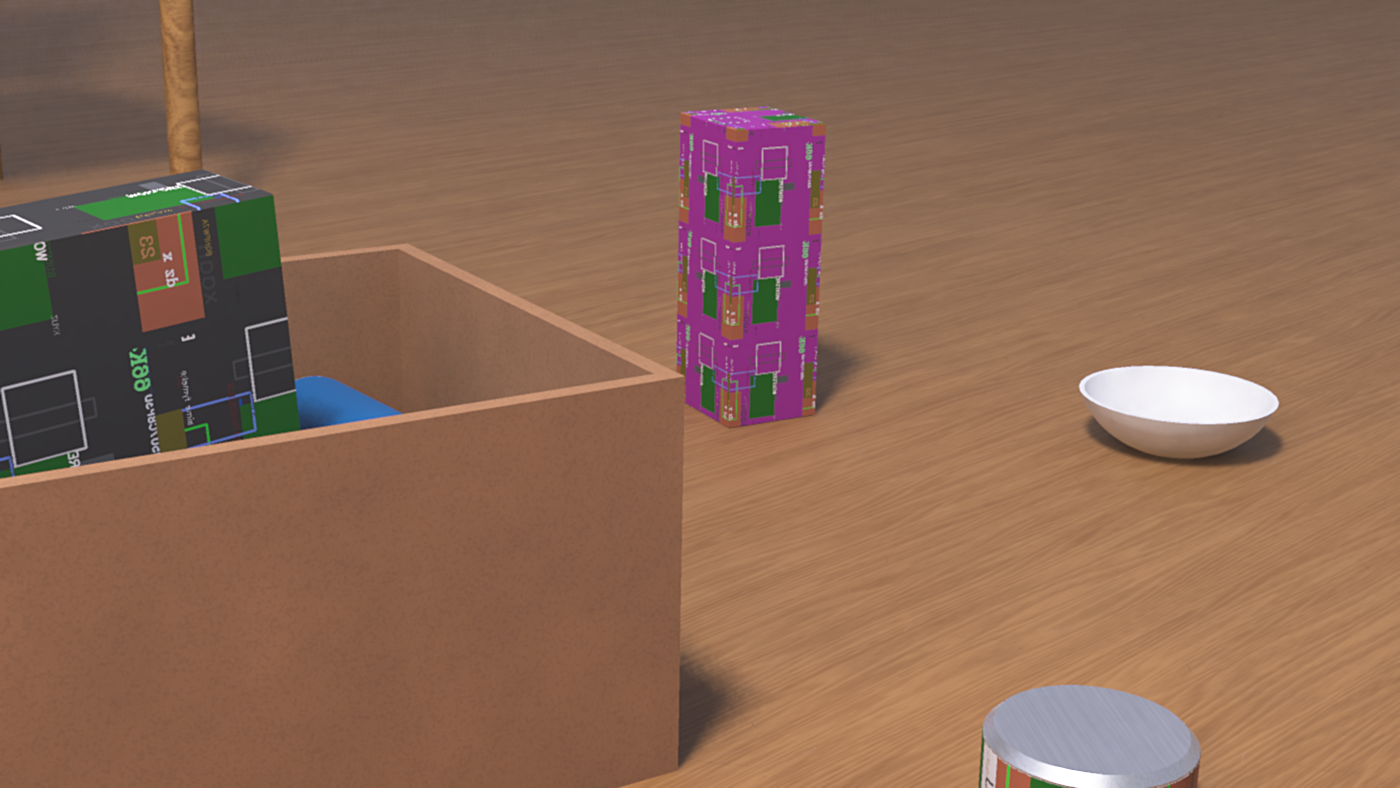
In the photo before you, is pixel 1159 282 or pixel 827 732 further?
pixel 1159 282

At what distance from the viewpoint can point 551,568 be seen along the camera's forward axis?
2.399 ft

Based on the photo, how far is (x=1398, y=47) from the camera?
10.744 ft

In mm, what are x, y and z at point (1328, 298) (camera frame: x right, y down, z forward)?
(518, -79, 1580)

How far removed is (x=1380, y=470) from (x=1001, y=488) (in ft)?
0.795

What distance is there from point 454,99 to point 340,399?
1706 millimetres

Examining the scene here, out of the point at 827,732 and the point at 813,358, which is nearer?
the point at 827,732

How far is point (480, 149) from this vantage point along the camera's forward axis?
2.165 m

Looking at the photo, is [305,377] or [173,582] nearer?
[173,582]

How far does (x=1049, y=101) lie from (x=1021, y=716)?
6.355 feet

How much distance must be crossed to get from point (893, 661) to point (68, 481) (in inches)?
16.34

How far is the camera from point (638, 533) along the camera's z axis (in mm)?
749

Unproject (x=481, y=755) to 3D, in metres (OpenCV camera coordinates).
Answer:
(-0.084, 0.139, 0.736)

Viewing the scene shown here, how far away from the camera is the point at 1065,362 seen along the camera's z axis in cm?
138.3

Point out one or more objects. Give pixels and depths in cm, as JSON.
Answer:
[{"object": "bowl", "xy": [1177, 404], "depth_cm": 124.7}]

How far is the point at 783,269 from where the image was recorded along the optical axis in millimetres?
1209

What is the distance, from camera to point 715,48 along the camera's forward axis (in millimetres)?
3080

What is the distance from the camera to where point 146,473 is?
63.4 centimetres
